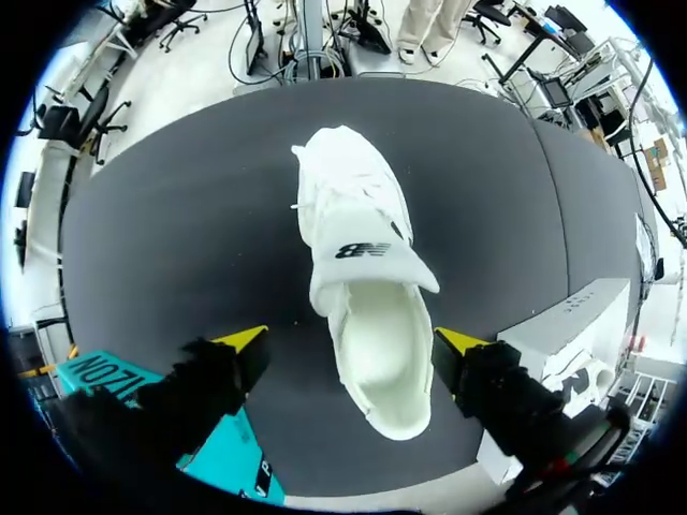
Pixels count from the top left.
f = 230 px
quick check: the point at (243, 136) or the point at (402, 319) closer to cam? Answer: the point at (402, 319)
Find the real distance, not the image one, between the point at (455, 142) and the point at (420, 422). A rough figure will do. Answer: about 32 centimetres
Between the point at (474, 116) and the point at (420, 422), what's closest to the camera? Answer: the point at (420, 422)
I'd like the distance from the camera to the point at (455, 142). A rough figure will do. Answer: about 26 centimetres
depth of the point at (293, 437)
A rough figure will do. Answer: about 23 centimetres
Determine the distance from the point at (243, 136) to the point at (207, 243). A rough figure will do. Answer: about 14 centimetres
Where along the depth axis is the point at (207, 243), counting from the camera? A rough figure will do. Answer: about 24 centimetres
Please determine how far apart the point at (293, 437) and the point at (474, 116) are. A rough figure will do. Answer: about 55 centimetres
